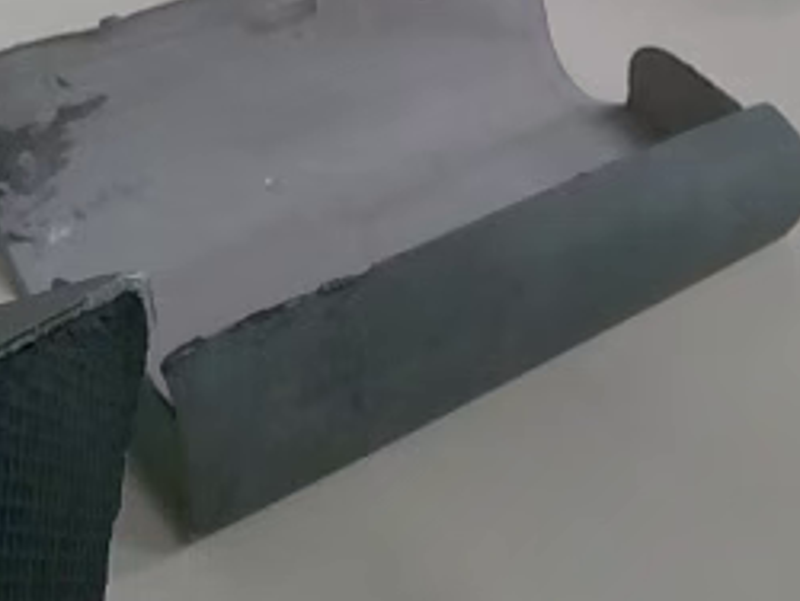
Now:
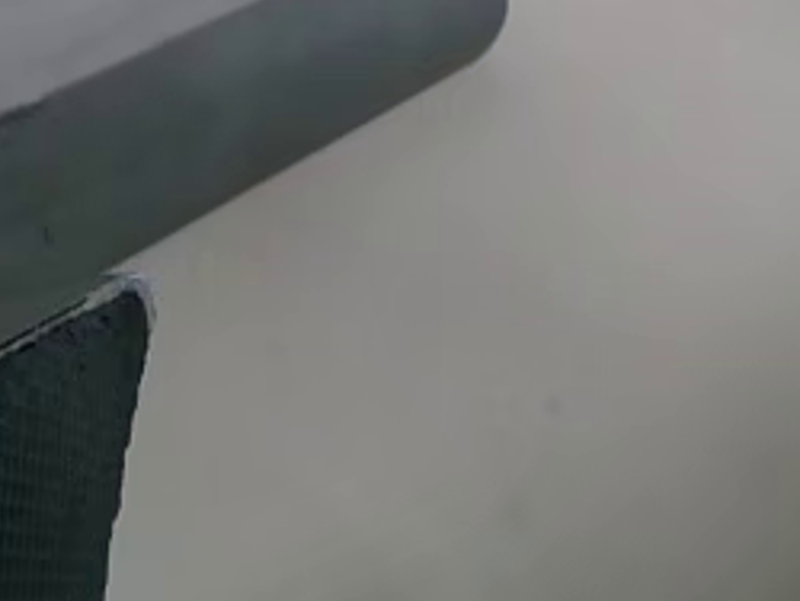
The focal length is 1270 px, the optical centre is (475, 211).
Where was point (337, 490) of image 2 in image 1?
out of view
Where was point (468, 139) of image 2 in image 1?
[770, 326]
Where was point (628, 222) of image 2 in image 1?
out of view
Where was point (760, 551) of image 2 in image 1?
out of view
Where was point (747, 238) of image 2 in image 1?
out of view
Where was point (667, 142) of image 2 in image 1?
out of view
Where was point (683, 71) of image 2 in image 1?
out of view
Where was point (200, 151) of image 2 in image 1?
[506, 325]
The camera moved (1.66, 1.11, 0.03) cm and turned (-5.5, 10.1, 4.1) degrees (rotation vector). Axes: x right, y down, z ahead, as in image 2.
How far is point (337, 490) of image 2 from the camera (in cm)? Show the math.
In image 1: out of view, so can't triangulate
Depth by eye ≈ 20.6 cm
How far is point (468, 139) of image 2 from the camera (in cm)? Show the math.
In image 1: (770, 326)
Lens distortion: small
Without the rotation = (770, 326) rotated by (5.5, -10.1, -4.1) degrees = (543, 189)
Shift in x = 543 − 468 = 75 px
Pixels from centre = 543 − 475 = 68 px
Depth = (focal length × move right − pixels from centre × move ahead) ÷ shift = (1270 × 1.66 − 68 × 0.03) ÷ 75 = (2108.2 − 2.04) ÷ 75 = 2106.16 ÷ 75 = 28.1 cm
